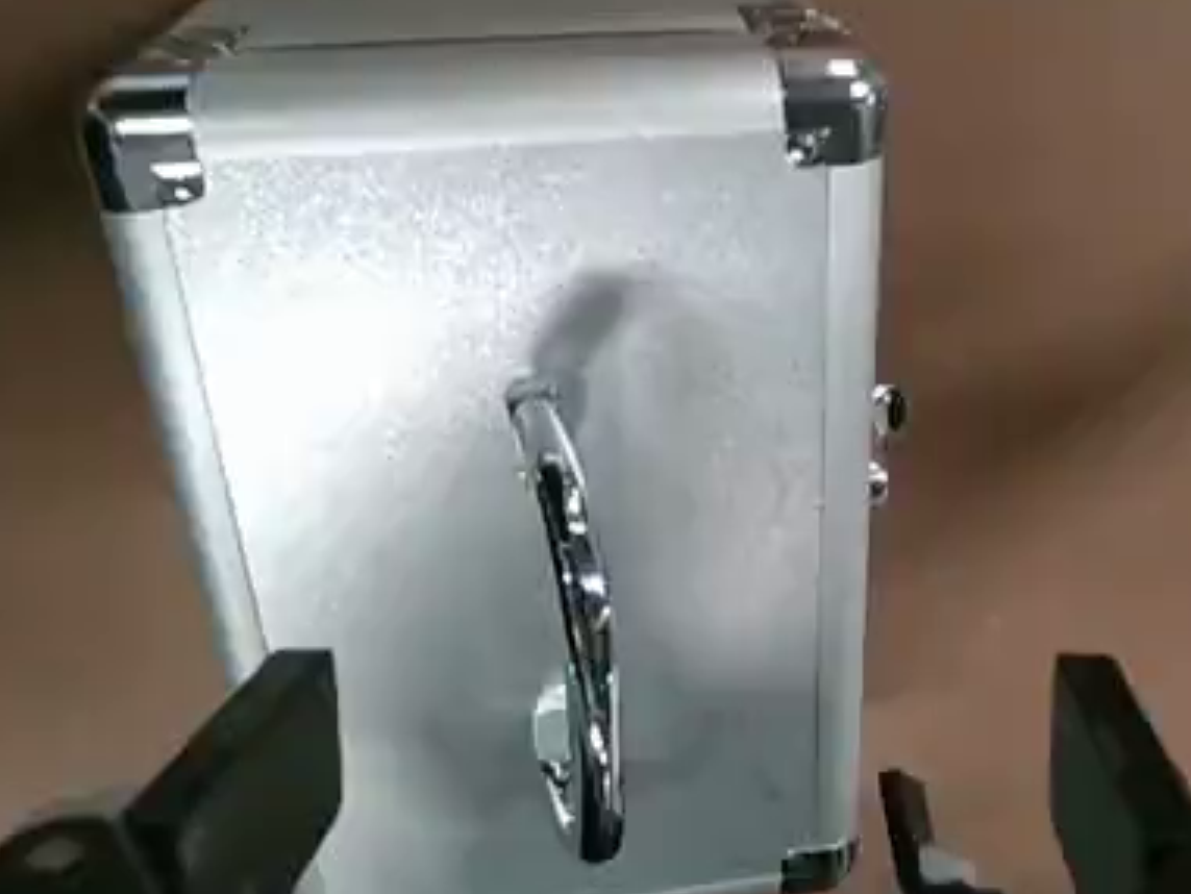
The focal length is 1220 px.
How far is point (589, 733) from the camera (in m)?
0.24
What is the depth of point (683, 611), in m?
0.29
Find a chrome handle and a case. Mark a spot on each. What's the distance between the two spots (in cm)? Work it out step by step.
Chrome handle: at (579, 751), depth ≈ 24.5 cm
Case: at (495, 236), depth ≈ 24.4 cm
Gap across the image ≈ 10.6 cm
Depth gap = 24.5 − 24.4 = 0.1 cm
Distance = √(gap across the image² + depth gap²) = √(10.6² + 0.1²) = 10.6 cm
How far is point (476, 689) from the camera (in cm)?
28.8
